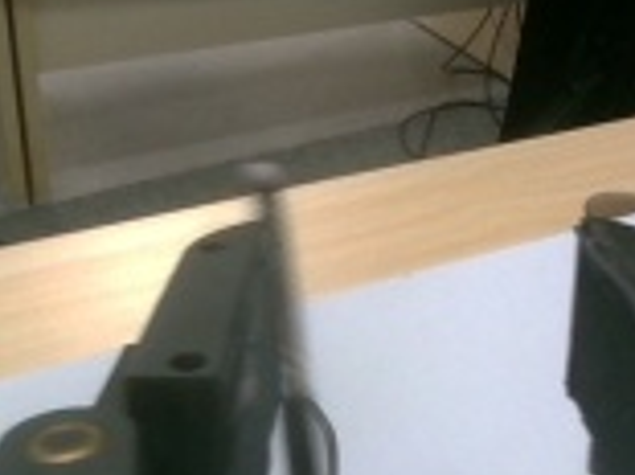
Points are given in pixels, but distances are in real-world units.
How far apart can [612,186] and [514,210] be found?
0.219 ft

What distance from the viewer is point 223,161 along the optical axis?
175.2 cm

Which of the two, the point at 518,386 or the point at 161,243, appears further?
the point at 161,243

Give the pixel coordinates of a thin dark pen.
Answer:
(288, 350)

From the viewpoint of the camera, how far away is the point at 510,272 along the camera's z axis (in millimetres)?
357

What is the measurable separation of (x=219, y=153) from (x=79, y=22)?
44.0cm

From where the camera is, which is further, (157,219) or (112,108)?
(112,108)

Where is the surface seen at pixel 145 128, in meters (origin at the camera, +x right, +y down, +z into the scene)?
(-0.337, -0.214, 1.763)

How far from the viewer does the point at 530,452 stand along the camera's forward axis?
0.278m

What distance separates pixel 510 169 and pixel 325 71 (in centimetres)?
162.5

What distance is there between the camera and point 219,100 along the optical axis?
1897 mm

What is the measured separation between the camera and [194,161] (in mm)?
1733

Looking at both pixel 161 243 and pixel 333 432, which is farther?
pixel 161 243

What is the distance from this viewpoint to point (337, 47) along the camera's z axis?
214.6cm

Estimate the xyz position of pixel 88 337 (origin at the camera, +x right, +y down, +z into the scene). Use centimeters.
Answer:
(-8.6, 3.8, 33.7)

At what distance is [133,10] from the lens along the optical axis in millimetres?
1434

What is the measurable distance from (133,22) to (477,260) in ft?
3.926

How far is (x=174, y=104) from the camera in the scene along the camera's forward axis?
6.083 ft
